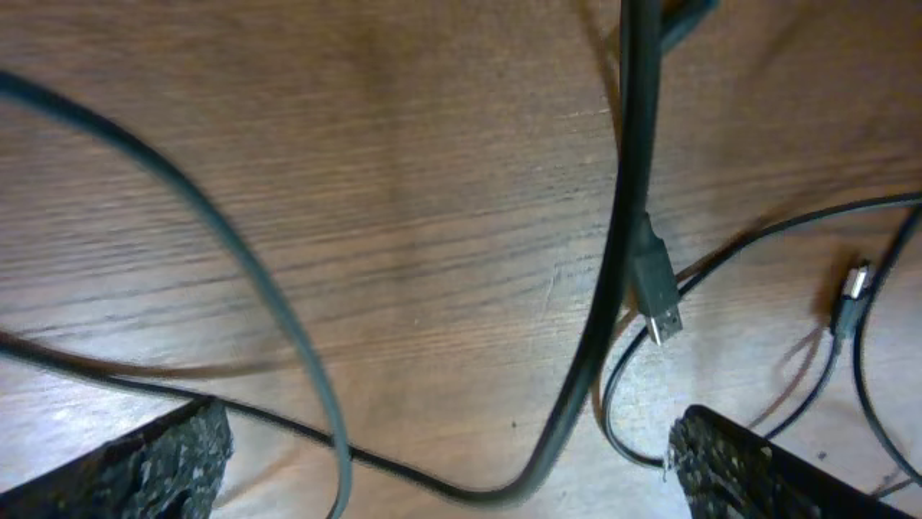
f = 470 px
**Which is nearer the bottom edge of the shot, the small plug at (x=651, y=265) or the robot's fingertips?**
The robot's fingertips.

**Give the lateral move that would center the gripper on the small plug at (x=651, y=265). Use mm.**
Right by 68 mm.

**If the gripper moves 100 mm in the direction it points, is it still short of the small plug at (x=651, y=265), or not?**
No.

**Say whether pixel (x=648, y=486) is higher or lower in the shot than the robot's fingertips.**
Lower.

